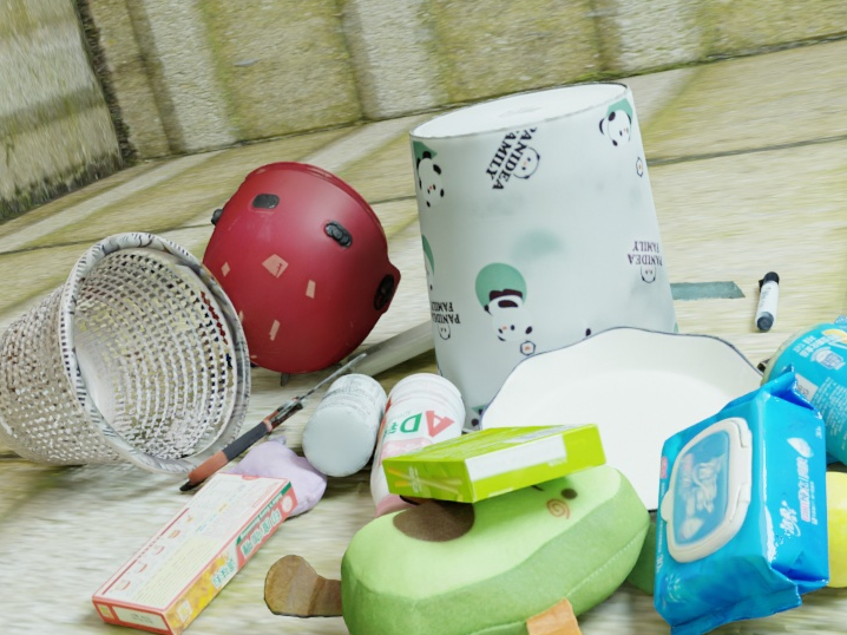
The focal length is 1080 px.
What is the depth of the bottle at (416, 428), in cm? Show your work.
Opposite edges: (428, 373), (389, 512)
Real span across the line of sight ~ 11.2 cm
Apparent span = sqrt((428 - 389)**2 + (512 - 373)**2) = 144 px
Depth = focal length * real span / apparent span = 1080 * 11.2 / 144 = 84.0 cm
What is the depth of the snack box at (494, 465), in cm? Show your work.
Opposite edges: (389, 490), (599, 429)
Real span across the line of sight ~ 13.5 cm
Apparent span = sqrt((599 - 389)**2 + (490 - 429)**2) = 219 px
Depth = focal length * real span / apparent span = 1080 * 13.5 / 219 = 66.6 cm
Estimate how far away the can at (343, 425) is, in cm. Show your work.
Opposite edges: (361, 374), (327, 476)
Real span across the line of sight ~ 9.2 cm
Apparent span = sqrt((361 - 327)**2 + (476 - 374)**2) = 108 px
Depth = focal length * real span / apparent span = 1080 * 9.2 / 108 = 92.0 cm
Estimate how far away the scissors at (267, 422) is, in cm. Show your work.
Opposite edges: (179, 489), (368, 352)
Real span across the line of sight ~ 20.5 cm
Apparent span = sqrt((368 - 179)**2 + (489 - 352)**2) = 233 px
Depth = focal length * real span / apparent span = 1080 * 20.5 / 233 = 95.0 cm
